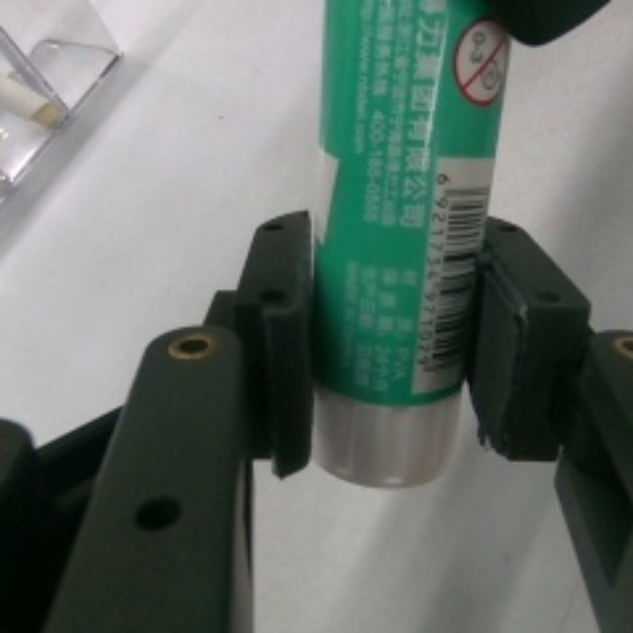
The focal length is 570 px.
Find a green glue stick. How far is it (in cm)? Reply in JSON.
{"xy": [418, 51], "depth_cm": 8.0}
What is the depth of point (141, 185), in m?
0.222
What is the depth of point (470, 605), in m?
0.131
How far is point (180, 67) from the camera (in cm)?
25.3
